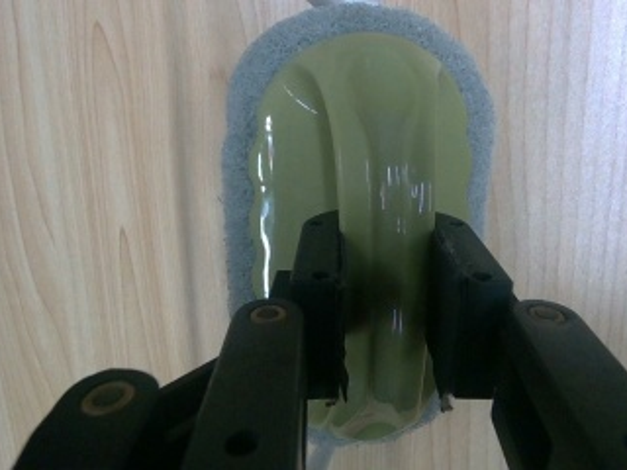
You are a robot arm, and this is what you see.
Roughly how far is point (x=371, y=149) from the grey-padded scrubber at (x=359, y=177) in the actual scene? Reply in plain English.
Between point (x=371, y=149) and the grey-padded scrubber at (x=359, y=177), the distance is 6 mm.

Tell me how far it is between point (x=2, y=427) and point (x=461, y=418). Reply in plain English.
Going straight from point (x=2, y=427) to point (x=461, y=418) covers 289 mm.

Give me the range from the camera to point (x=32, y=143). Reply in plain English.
The camera depth at point (x=32, y=143) is 232 mm.

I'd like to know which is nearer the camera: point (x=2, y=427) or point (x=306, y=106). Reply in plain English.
Looking at point (x=2, y=427) and point (x=306, y=106), what sits nearer the lens is point (x=306, y=106).

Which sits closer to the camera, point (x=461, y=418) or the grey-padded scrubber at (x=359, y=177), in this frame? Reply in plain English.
Measured from the camera, the closer of point (x=461, y=418) and the grey-padded scrubber at (x=359, y=177) is the grey-padded scrubber at (x=359, y=177).

